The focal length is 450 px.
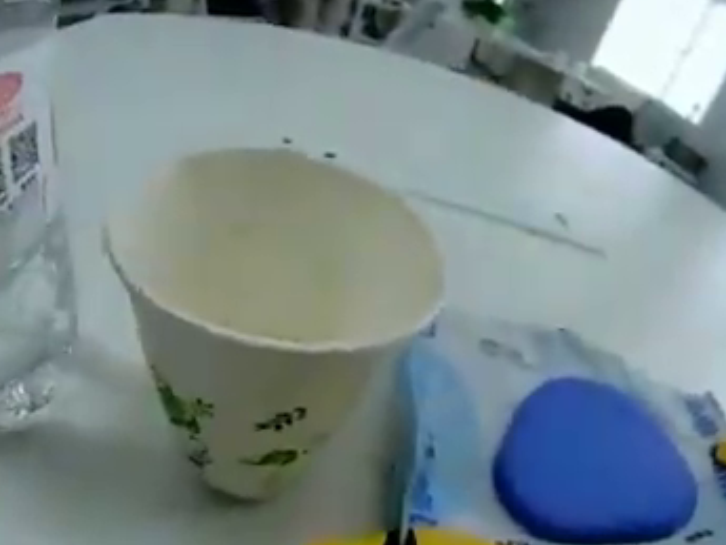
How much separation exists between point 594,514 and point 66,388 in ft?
0.638

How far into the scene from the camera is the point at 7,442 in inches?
4.13

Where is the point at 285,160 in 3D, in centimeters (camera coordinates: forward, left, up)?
(11.4, 2.0, 2.9)

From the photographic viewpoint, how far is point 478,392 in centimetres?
16.4

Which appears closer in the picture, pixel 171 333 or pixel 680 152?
pixel 171 333

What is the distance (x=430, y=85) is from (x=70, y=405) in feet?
2.049

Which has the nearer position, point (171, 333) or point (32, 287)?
point (171, 333)

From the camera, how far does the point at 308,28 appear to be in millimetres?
2265

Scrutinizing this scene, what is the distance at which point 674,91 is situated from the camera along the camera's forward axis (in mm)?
2565

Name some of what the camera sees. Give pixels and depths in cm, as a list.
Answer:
- paper cup [272,312]: 12.7 cm
- blue-patterned plastic packet [594,476]: 13.9 cm

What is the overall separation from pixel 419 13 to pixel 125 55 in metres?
1.358

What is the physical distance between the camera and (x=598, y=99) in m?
2.573

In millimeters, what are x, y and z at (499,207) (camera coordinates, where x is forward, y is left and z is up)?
(332, -104, 52)

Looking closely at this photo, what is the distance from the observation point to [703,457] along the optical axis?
166mm

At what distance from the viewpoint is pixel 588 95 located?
243.9 centimetres

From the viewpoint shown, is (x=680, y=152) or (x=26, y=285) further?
(x=680, y=152)

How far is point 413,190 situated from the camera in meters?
0.308

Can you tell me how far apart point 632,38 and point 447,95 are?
3.817m
